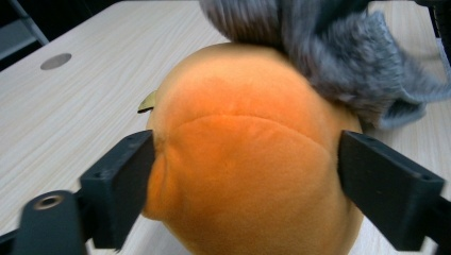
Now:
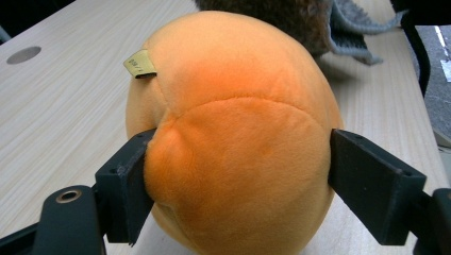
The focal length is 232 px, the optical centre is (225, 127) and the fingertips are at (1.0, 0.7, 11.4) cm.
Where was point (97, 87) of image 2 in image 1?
[120, 98]
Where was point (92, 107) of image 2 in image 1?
[114, 118]
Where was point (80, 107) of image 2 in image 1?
[103, 117]
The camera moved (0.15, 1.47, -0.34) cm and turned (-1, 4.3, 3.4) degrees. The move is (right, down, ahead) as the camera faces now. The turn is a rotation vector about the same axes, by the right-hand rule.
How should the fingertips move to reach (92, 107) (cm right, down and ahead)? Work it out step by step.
Same point in image 1: (114, 118)
Lens distortion: small
Without the rotation = (114, 118) rotated by (1, -4.3, -3.4) degrees = (91, 121)
Parallax in y = 121 − 107 = 14 px
Pixels from centre = 121 − 127 = -6 px
Depth = (focal length × move down − pixels from centre × move ahead) ÷ parallax = (232 × 1.47 − (-6) × (-0.34)) ÷ 14 = (341.04 − 2.04) ÷ 14 = 339 ÷ 14 = 24.2 cm
Right of the camera ≈ -14.1 cm
Down from the camera ≈ -2.1 cm
Offset = (right, down, depth) − fingertips = (-14.1, -2.1, 24.2) − (1.0, 0.7, 11.4) = (-15.1, -2.8, 12.8) cm
Would the fingertips close on that exact spot? no
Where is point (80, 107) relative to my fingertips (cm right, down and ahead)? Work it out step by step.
Same point in image 1: (103, 117)
Lens distortion: small
Without the rotation = (103, 117) rotated by (1, -4.3, -3.4) degrees = (79, 121)
Parallax in y = 121 − 107 = 14 px
Pixels from centre = 121 − 127 = -6 px
Depth = (focal length × move down − pixels from centre × move ahead) ÷ parallax = (232 × 1.47 − (-6) × (-0.34)) ÷ 14 = (341.04 − 2.04) ÷ 14 = 339 ÷ 14 = 24.2 cm
Right of the camera ≈ -15.3 cm
Down from the camera ≈ -2.1 cm
Offset = (right, down, depth) − fingertips = (-15.3, -2.1, 24.2) − (1.0, 0.7, 11.4) = (-16.3, -2.8, 12.8) cm
Would the fingertips close on that exact spot? no
